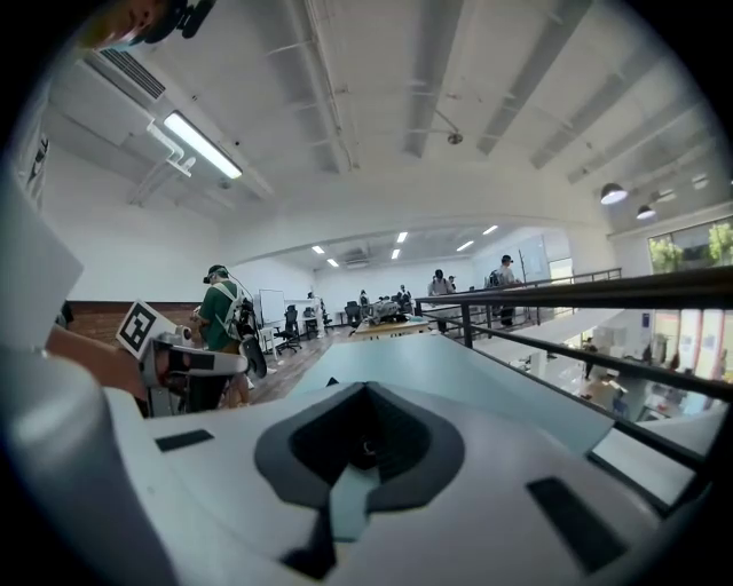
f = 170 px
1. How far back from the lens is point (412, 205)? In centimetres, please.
273 cm
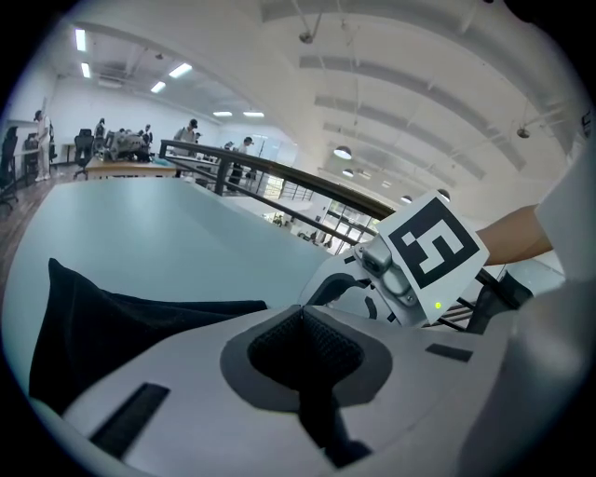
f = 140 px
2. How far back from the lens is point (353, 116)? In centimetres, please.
346 cm
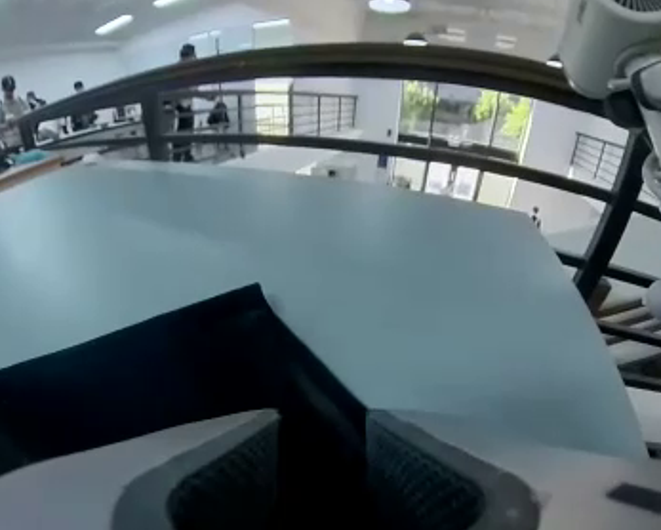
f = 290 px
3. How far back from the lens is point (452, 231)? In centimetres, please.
35 cm
